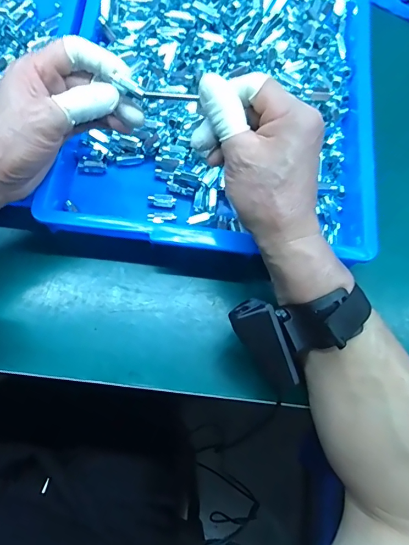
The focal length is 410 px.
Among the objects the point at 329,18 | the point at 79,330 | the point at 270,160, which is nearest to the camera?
the point at 270,160

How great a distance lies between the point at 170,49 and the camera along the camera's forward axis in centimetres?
40.8

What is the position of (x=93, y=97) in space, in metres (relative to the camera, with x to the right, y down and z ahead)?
(-0.079, -0.123, 0.293)

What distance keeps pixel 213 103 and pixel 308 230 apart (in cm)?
10.8

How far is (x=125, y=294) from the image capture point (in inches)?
14.42

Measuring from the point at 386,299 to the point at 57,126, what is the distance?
32.1 cm

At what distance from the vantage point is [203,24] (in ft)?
1.312

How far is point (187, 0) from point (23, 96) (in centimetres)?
20.9

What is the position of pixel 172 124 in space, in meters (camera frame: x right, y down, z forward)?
(-0.031, -0.139, 0.395)

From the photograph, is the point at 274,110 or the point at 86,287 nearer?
the point at 274,110

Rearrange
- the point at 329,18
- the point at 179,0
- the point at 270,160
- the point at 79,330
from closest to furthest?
the point at 270,160 → the point at 79,330 → the point at 179,0 → the point at 329,18

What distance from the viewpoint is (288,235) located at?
0.286 metres

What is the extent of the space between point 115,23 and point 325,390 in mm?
402

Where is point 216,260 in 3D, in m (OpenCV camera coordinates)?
(0.011, -0.010, 0.383)

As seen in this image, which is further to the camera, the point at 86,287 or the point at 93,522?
the point at 93,522

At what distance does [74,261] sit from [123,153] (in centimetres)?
11.6

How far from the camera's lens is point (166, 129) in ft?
1.295

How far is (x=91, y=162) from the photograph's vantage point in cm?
40.2

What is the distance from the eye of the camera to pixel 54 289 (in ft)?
1.193

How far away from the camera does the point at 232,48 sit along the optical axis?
39.6cm

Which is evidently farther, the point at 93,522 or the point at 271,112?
the point at 93,522

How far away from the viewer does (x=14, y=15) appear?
429 mm

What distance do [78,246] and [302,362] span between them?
0.746 feet
